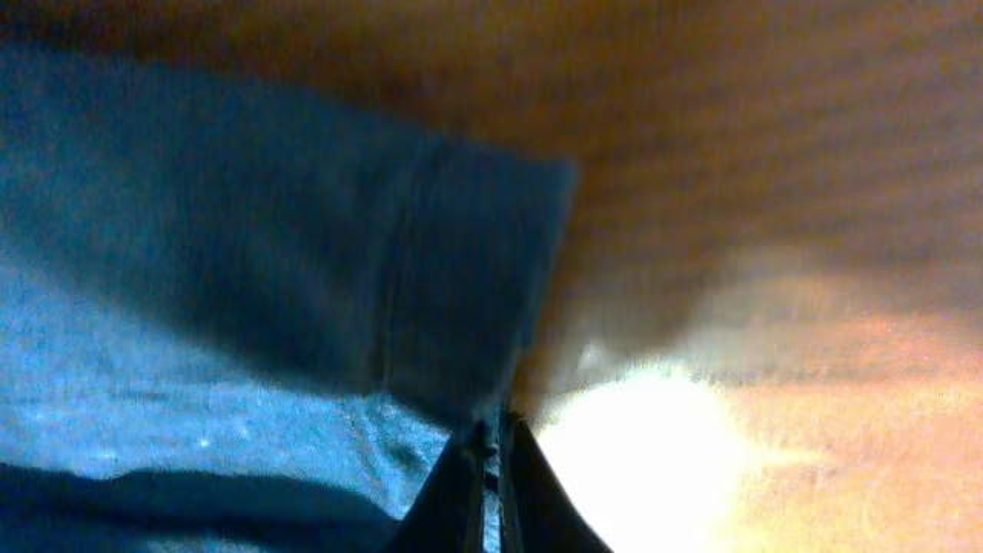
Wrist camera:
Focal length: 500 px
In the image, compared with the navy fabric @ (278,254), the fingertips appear lower.
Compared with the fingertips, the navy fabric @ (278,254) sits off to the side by 0.034 m left.
